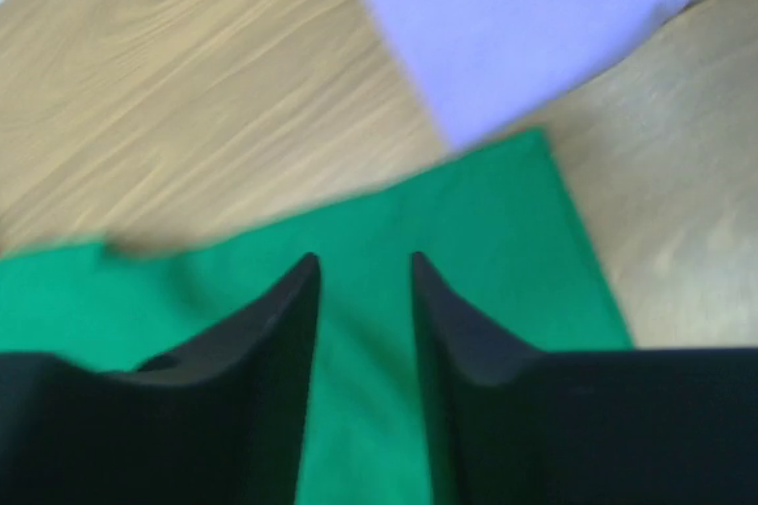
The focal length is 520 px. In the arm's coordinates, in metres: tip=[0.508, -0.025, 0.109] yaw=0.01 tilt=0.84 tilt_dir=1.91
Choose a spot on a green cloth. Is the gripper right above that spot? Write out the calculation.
Green cloth: at (491, 214)
Spot straight below the gripper: (439, 223)
Gap right in the image ≈ 0.023 m
Gap up in the image ≈ 0.005 m
Image right, in the arm's axes = (cos(yaw), sin(yaw)) = (cos(0.01), sin(0.01)) = (1.000, 0.010)
Image up, in the arm's axes = (-sin(yaw), cos(yaw)) = (-0.010, 1.000)
Move = gap right × image right + gap up × image up = 0.023 × (1.000, 0.010) + 0.005 × (-0.010, 1.000) = (0.023, 0.005) m
Goal = tip + move = (0.508, -0.025) + (0.023, 0.005) = (0.531, -0.020) m
Length of the move = √(0.023² + 0.005²) = 0.024 m
Lined up (within 0.02 m)? 0.024 ≥ 0.02, so no
